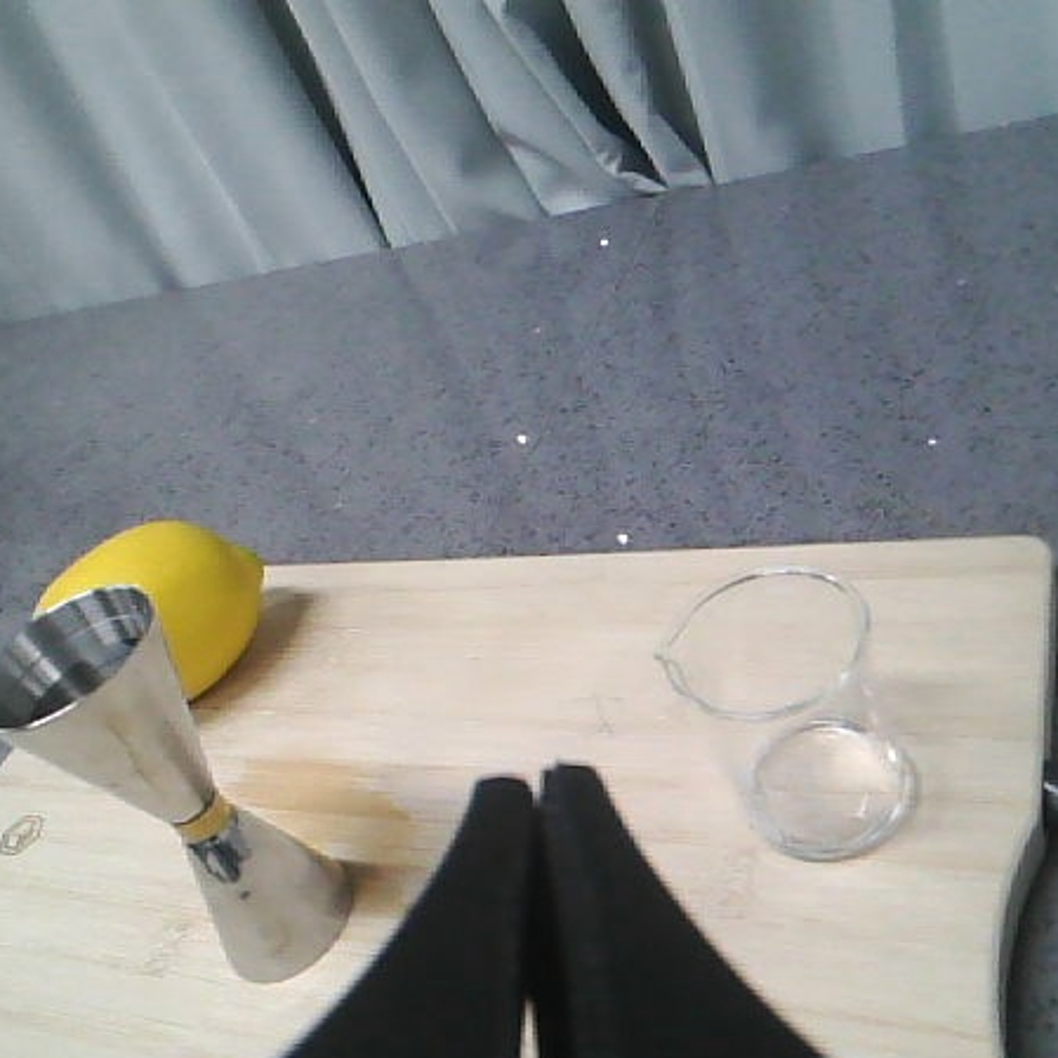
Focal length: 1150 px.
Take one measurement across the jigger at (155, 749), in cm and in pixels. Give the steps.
Physical span ≈ 12.3 cm
Opposite edges: (26, 625), (340, 927)
Span in pixels = √((340 − 26)² + (927 − 625)²) = 436 px
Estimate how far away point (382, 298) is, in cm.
71.7
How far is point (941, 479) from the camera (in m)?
0.410
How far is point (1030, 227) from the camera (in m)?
0.512
